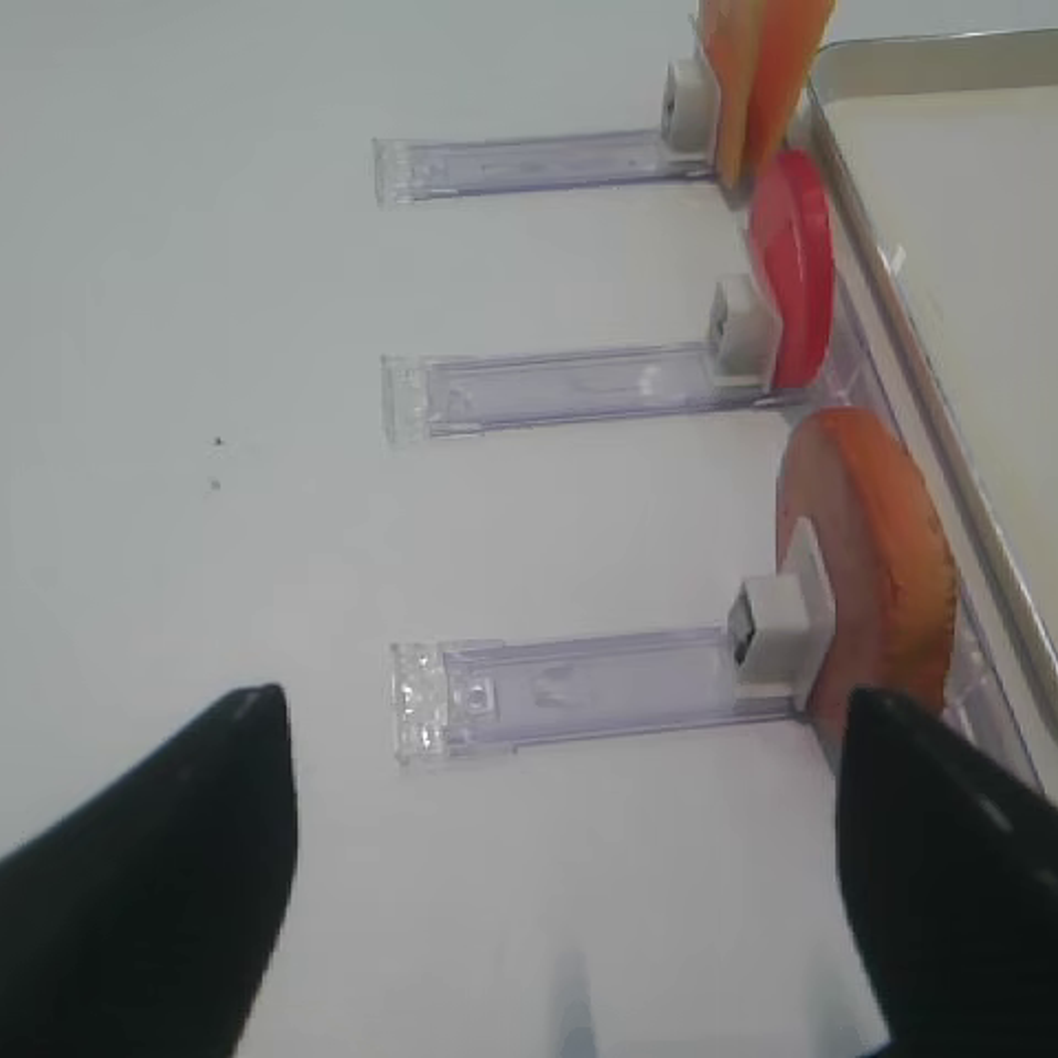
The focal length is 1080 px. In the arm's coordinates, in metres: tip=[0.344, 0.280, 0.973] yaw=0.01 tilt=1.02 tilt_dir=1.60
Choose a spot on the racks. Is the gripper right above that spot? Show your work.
Racks: at (578, 686)
Spot straight below the gripper: (590, 1052)
Error right in the image ~ -0.001 m
Error up in the image ~ 0.103 m
Image right, in the arm's axes = (cos(yaw), sin(yaw)) = (cos(0.01), sin(0.01)) = (1.000, 0.010)
Image up, in the arm's axes = (-sin(yaw), cos(yaw)) = (-0.010, 1.000)
Move = error right * image right + error up * image up = -0.001 * (1.000, 0.010) + 0.103 * (-0.010, 1.000) = (-0.002, 0.103) m
Goal = tip + move = (0.344, 0.280) + (-0.002, 0.103) = (0.342, 0.383) m
Distance to move = sqrt((-0.002)**2 + 0.103**2) = 0.103 m
Lined up (within 0.02 m)? 0.103 >= 0.02, so no
